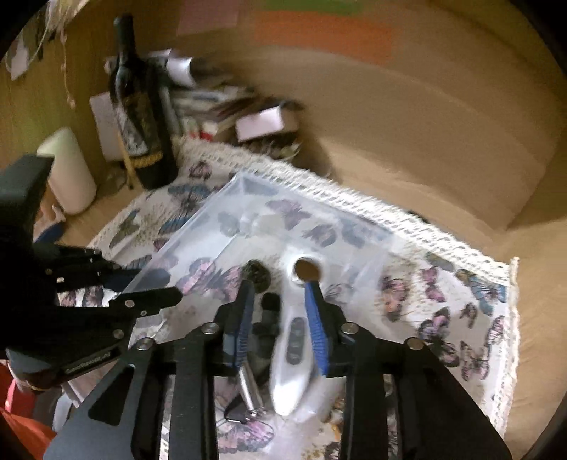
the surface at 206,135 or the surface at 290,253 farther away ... The surface at 206,135
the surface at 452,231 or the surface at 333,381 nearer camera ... The surface at 333,381
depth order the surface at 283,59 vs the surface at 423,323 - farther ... The surface at 283,59
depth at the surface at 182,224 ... 10.2 inches
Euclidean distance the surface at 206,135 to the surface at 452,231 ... 17.7 inches
